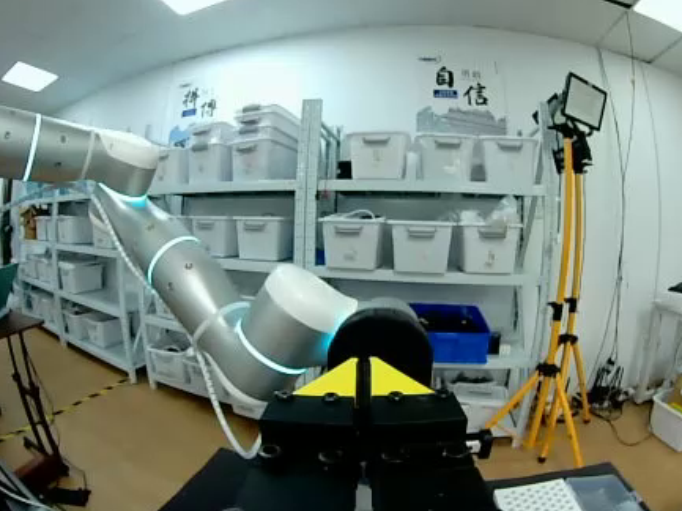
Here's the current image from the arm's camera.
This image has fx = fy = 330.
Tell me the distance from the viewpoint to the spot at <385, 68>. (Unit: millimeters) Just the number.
1985
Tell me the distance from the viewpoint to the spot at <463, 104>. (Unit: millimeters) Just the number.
1883
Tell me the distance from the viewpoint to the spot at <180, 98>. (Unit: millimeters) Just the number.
2371
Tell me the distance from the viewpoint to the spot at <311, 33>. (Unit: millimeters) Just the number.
2089
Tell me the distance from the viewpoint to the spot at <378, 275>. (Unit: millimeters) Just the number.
1511
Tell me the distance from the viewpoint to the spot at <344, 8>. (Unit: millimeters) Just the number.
1791
